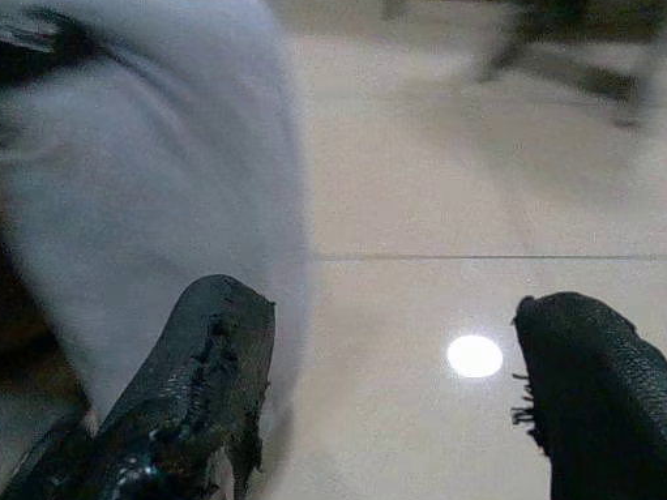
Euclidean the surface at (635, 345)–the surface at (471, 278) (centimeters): 80.8
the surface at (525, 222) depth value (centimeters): 94.8
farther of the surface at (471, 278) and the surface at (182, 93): surface at (471, 278)
